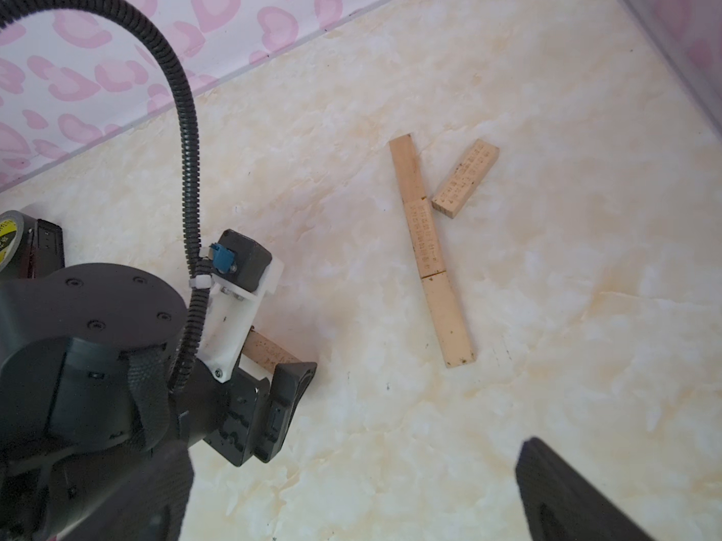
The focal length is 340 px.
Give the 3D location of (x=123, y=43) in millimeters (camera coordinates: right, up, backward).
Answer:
(-335, 299, -465)

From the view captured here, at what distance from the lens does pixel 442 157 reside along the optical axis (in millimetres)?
366

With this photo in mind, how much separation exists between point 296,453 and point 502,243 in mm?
262

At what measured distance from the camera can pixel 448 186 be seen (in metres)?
0.338

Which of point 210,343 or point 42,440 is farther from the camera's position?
point 210,343

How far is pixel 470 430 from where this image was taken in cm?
28.5

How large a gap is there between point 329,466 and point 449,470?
102 millimetres

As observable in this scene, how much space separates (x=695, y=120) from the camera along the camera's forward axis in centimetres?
30.7

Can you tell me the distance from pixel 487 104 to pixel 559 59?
0.081 metres

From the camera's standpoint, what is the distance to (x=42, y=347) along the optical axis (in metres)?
0.122

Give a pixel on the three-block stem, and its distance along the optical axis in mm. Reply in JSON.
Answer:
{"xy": [432, 255], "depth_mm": 322}

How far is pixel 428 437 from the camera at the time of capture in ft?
0.958

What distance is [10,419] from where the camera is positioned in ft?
0.416

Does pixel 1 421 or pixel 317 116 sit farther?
pixel 317 116

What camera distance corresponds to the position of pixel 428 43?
1.370 ft

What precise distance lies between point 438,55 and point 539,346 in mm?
323

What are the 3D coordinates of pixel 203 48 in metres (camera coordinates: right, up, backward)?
(-0.233, 0.306, -0.492)

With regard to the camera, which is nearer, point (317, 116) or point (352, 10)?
point (317, 116)
